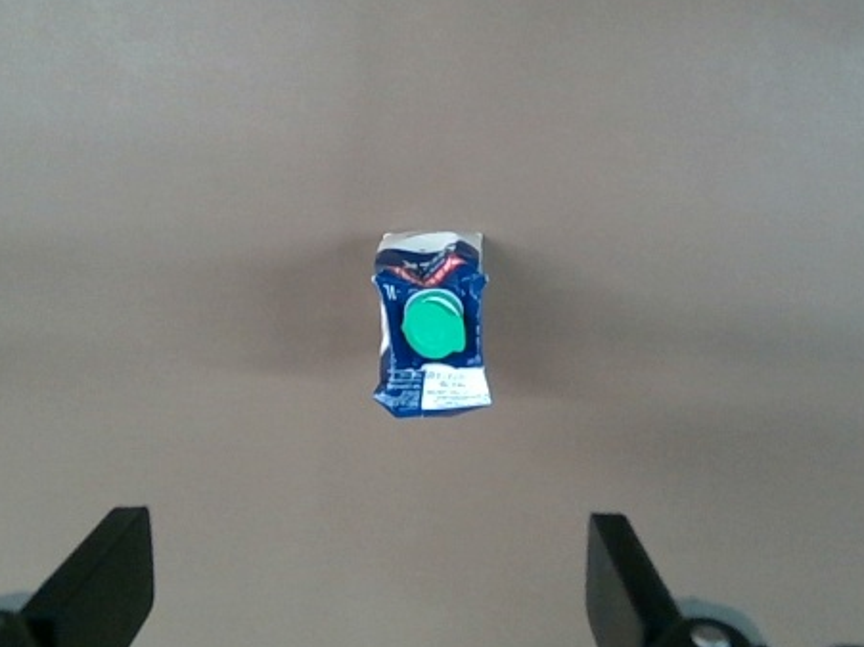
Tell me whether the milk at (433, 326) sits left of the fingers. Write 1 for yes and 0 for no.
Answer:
0
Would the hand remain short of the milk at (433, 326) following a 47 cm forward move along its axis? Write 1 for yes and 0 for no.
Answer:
0
